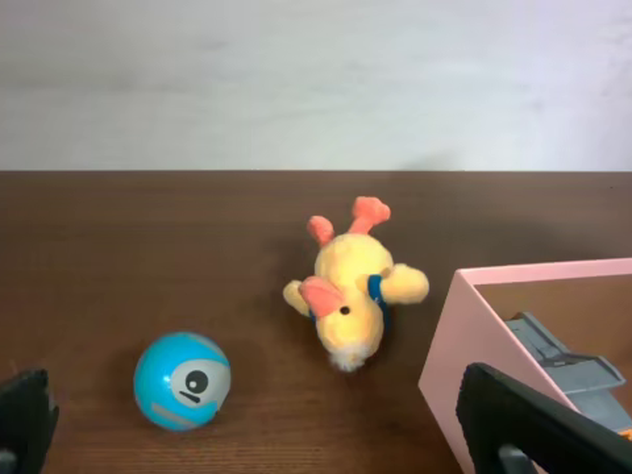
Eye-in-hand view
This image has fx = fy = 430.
Input: Is the blue ball found to the left or right of the yellow plush duck in this wrist-cam image?
Output: left
Input: To land on the yellow plush duck, should the blue ball move up or down on screen?
Output: up
Input: Does a 6 centimetres forward stroke of the gripper leave the fingertips short of the blue ball?
Output: yes
